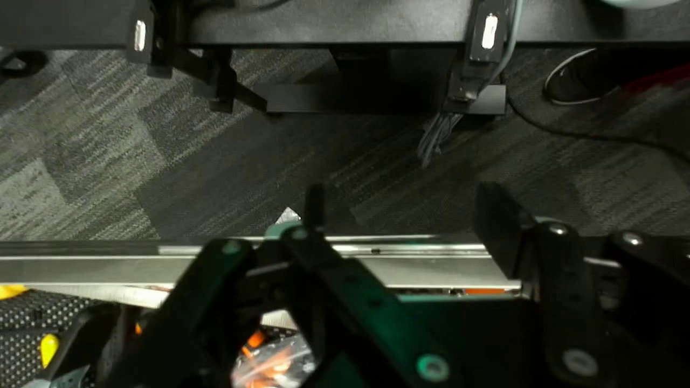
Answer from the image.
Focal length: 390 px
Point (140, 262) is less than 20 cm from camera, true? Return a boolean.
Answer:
False
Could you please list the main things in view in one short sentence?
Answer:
The view shows black gripper parts, a dark tabletop edge, cables, a patterned floor, part of a shoe, a metal rail and a cluttered area with a clear plastic bag.
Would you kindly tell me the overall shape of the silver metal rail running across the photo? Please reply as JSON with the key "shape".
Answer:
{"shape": "long, straight bar"}
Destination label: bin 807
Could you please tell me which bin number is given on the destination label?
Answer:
The destination label gives bin 807.
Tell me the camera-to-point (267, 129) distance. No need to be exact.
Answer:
Approximately 111 cm.
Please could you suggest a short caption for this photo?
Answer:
Looking down past a workbench edge
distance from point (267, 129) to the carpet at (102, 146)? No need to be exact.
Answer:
Around 52 cm.
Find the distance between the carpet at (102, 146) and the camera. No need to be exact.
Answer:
119 cm.
